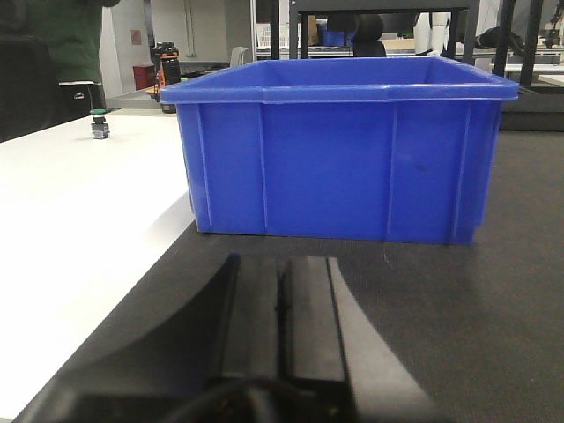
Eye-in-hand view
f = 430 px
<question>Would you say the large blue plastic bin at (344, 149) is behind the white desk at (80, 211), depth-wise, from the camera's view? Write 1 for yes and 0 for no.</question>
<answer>0</answer>
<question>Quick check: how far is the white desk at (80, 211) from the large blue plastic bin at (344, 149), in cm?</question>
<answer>The real-world distance between the white desk at (80, 211) and the large blue plastic bin at (344, 149) is approximately 41.0 centimetres.</answer>
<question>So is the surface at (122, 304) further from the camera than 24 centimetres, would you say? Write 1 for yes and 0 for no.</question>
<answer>1</answer>
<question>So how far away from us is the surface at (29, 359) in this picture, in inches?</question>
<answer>From where the picture was taken, the surface at (29, 359) is about 13.2 inches away.</answer>
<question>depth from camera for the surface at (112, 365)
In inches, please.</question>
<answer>The camera sees the surface at (112, 365) at a depth of 2.9 inches.</answer>
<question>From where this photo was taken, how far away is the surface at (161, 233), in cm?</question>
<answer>From where the picture was taken, the surface at (161, 233) is about 54.9 centimetres away.</answer>
